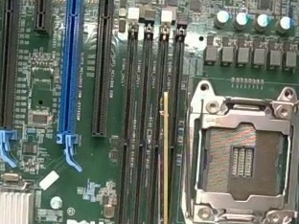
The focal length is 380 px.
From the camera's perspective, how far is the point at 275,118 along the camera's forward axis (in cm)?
24.9

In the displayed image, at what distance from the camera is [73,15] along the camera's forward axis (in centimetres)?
24.5

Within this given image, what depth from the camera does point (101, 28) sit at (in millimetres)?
247

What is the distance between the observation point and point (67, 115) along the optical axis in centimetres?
24.4

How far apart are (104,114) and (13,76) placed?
0.065 meters

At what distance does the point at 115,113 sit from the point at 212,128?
2.53 inches

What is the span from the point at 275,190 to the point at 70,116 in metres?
0.143

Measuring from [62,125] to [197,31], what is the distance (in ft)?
0.353

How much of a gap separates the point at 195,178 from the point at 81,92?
0.094 m

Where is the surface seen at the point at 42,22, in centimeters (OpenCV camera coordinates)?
(-6.8, -5.6, 24.4)

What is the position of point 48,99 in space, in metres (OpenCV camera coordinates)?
(-0.067, -0.008, 0.250)

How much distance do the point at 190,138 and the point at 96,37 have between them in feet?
0.298

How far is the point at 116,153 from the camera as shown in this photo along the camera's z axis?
0.248 m

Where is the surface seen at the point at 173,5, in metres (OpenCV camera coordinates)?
(0.016, -0.070, 0.255)

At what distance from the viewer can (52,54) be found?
0.825ft

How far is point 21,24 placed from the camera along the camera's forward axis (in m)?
0.253

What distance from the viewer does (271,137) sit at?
9.79 inches

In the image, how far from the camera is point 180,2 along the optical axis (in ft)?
0.840
